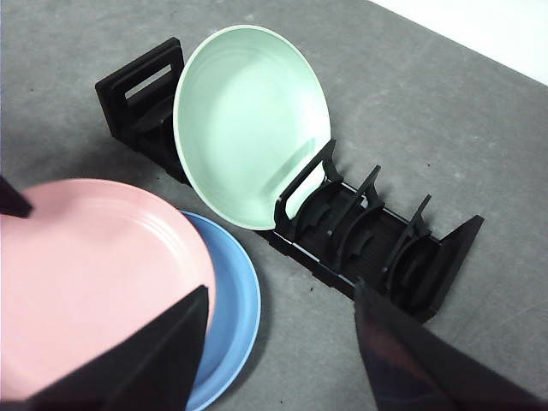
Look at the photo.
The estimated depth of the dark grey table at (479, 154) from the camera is 0.529 metres.
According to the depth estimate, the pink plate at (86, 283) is 0.315 metres from the camera.
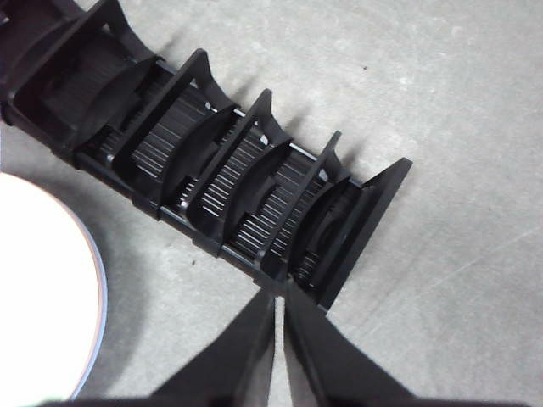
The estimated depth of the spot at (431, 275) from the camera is 0.316 metres.
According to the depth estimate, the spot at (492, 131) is 0.360 metres from the camera.
